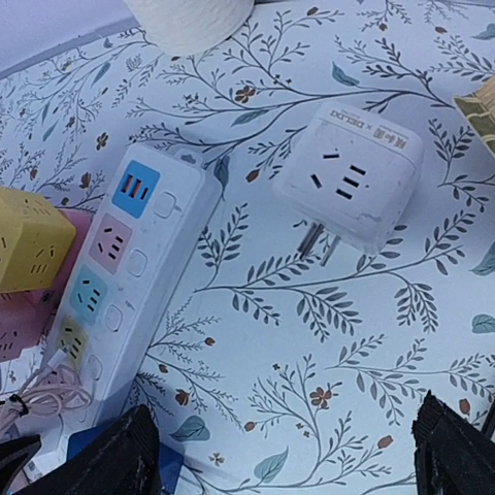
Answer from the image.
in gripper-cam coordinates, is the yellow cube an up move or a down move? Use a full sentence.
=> To be aimed dead at the yellow cube, I should move in my camera view up.
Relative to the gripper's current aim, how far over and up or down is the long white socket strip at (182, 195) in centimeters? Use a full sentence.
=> For a straight-on approach to the long white socket strip at (182, 195), shift the end effector 6.3cm to the left and 2.5cm up.
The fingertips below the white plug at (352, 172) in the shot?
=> Yes.
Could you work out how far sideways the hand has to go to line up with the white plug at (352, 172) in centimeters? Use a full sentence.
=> Lining my fingers up with the white plug at (352, 172) takes a sideways move of 3.0cm to the right.
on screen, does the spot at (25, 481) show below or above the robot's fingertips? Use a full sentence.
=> The spot at (25, 481) appears below the robot's fingertips in the picture.
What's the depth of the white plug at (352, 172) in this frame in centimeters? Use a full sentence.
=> The estimated depth of the white plug at (352, 172) from the camera is 15.2cm.
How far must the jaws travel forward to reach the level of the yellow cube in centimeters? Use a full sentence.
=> The yellow cube lies ahead of the gripper tips, along the gripper axis, by 10.8cm.
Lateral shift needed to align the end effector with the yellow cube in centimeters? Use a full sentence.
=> The left-right offset of the yellow cube with respect to the end effector is 17.2cm to the left.
